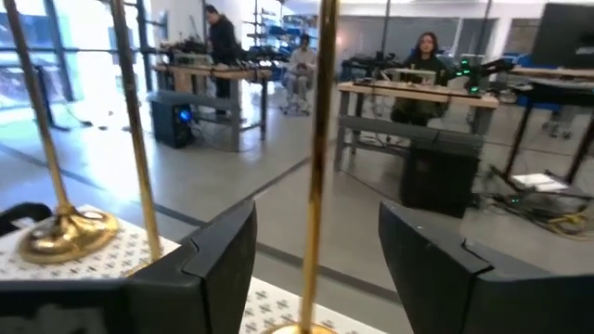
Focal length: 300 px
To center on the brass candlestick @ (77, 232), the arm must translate left.
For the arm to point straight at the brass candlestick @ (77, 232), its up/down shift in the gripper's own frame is 78 mm down.
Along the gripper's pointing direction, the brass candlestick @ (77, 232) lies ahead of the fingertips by 106 mm.
